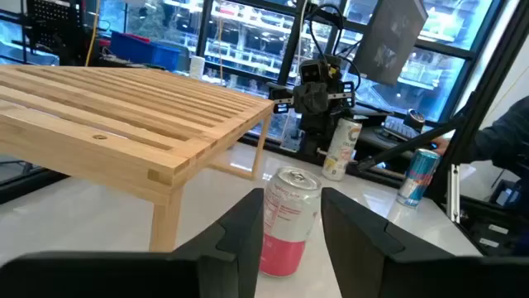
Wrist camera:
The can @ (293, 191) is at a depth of 26.6 cm.
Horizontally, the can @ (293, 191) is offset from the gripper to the right.
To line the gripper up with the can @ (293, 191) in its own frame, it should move 1.5 cm to the right and 7.2 cm down.
